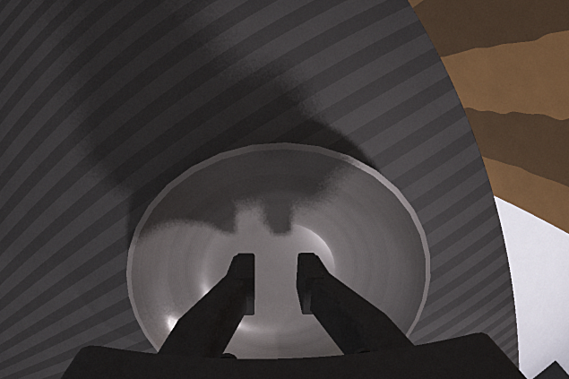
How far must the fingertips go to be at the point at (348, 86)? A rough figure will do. Roughly 11cm
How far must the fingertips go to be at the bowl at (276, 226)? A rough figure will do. Roughly 4cm
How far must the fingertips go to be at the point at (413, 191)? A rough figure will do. Roughly 10cm
